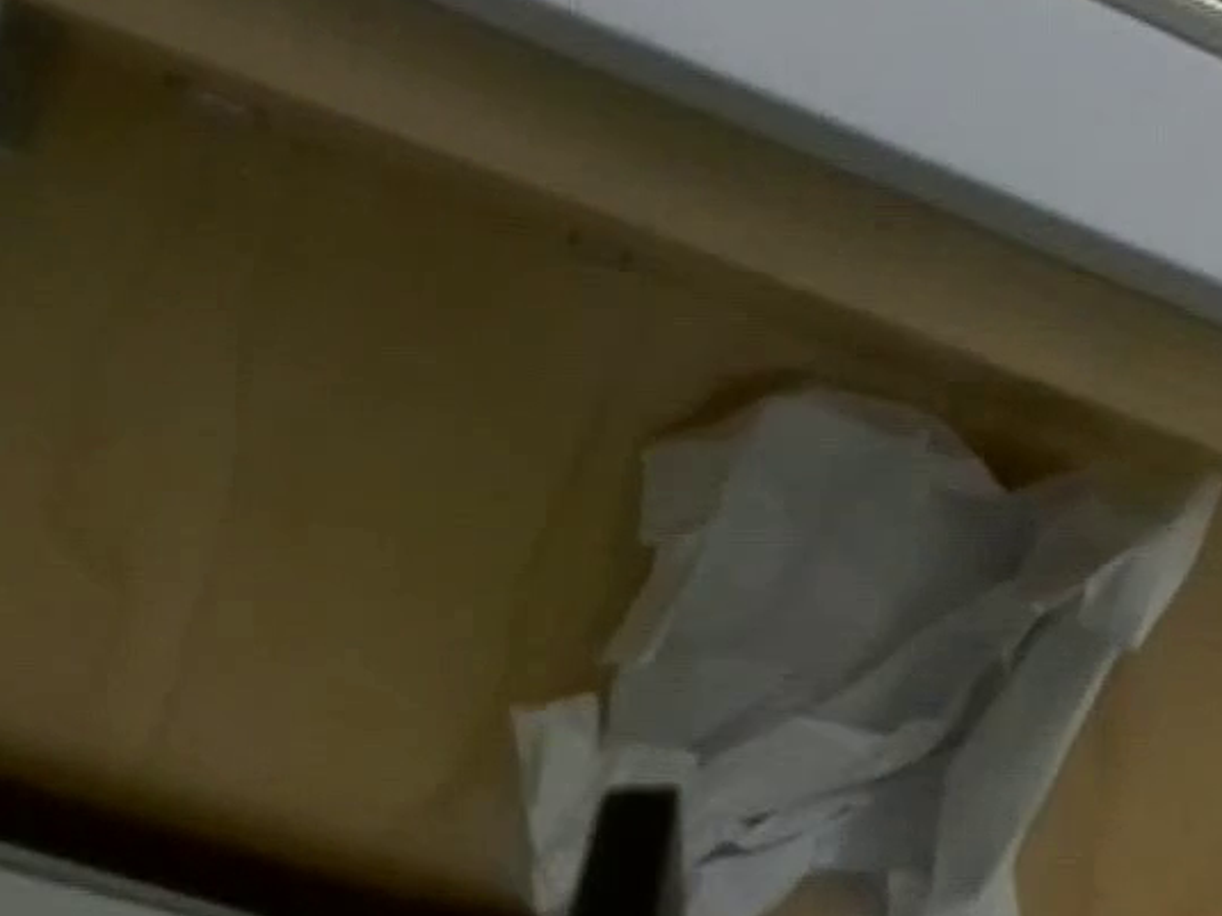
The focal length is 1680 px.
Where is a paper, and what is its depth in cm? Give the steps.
Location: (887, 617)
Edge pixels: (801, 880), (912, 413)
Size in the image = sqrt((912 - 801)**2 + (880 - 413)**2) = 480 px
True size ~ 7.1 cm
Depth = focal length * true size / size in the image = 1680 * 7.1 / 480 = 24.9 cm
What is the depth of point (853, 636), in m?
0.246
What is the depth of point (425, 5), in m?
0.150
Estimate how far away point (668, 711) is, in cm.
24.2
